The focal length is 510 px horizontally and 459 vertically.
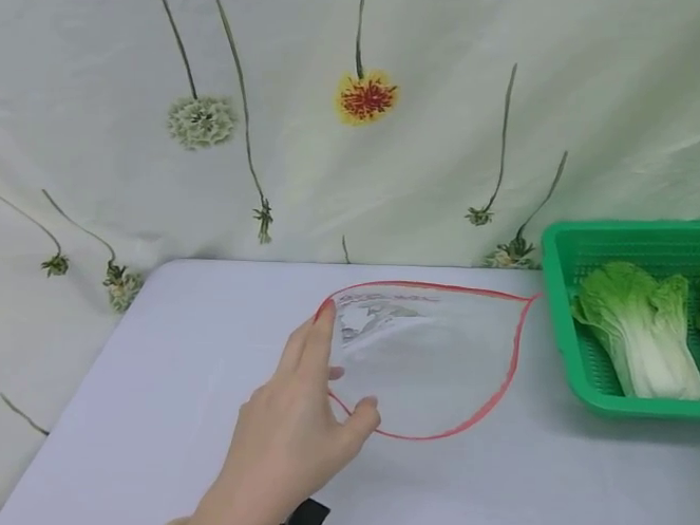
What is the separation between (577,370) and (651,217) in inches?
10.03

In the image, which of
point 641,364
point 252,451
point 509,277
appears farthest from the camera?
point 509,277

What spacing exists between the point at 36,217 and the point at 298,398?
0.476 m

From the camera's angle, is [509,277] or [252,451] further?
[509,277]

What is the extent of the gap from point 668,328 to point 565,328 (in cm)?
11.7

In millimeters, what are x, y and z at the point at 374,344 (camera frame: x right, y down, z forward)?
(31, 113, 641)

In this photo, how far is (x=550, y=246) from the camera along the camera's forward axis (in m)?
0.593

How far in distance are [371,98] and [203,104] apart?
18.0cm

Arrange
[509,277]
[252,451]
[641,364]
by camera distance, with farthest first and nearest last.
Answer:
1. [509,277]
2. [641,364]
3. [252,451]

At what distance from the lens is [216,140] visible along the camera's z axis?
0.579 m

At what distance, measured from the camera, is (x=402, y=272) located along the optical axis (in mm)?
760

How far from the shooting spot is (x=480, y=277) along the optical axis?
2.370 ft

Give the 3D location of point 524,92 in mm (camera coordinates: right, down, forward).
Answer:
(164, -177, 461)

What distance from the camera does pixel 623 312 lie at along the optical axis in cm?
55.7

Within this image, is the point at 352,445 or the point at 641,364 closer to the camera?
the point at 352,445

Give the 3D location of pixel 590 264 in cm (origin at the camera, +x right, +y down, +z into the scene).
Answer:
(30.0, 0.3, 62.4)

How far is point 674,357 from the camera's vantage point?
50.2cm

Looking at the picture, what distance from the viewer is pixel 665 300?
21.78 inches

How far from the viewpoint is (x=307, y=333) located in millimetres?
370

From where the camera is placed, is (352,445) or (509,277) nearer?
(352,445)

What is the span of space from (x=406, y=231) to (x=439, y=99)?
22.7cm

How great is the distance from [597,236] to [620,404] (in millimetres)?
248

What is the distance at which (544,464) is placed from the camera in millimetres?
512
